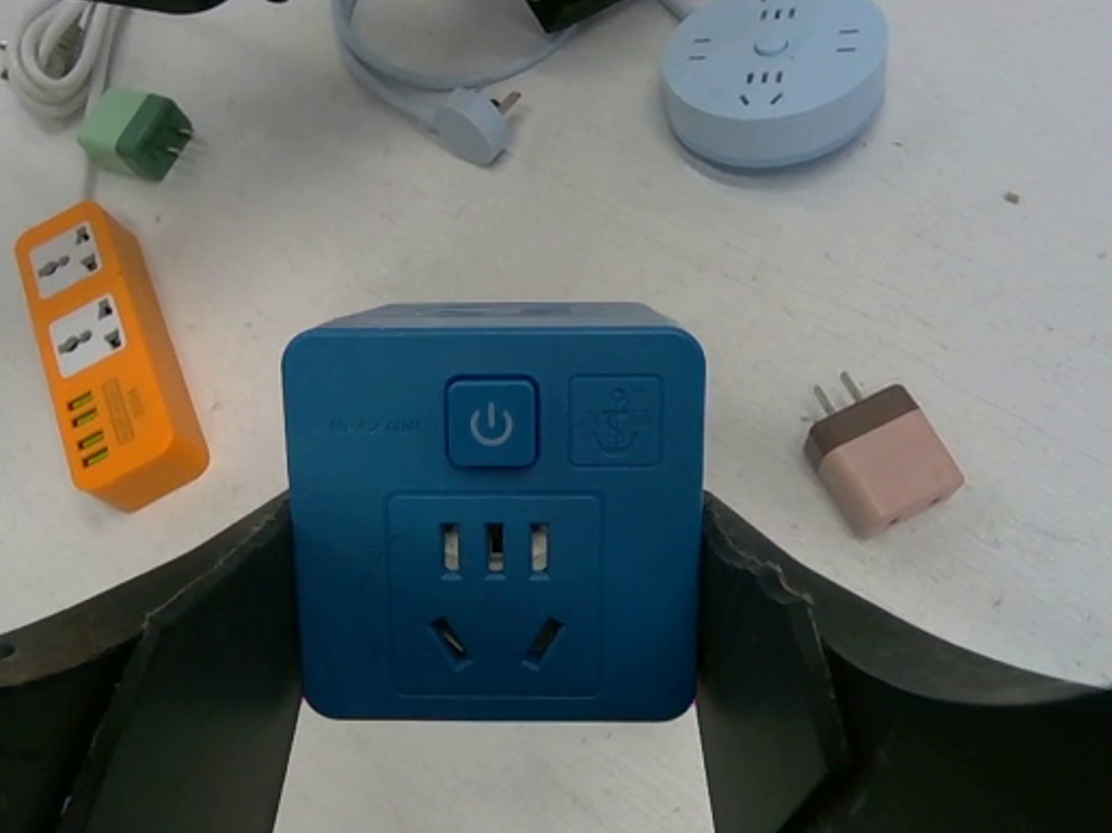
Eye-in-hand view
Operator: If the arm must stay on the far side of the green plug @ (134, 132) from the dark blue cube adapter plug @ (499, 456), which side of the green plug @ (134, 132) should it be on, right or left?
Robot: Left.
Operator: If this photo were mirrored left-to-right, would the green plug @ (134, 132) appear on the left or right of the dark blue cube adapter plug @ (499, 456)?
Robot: Right.
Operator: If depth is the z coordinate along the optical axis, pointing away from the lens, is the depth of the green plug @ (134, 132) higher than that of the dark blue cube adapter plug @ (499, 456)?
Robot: Yes.
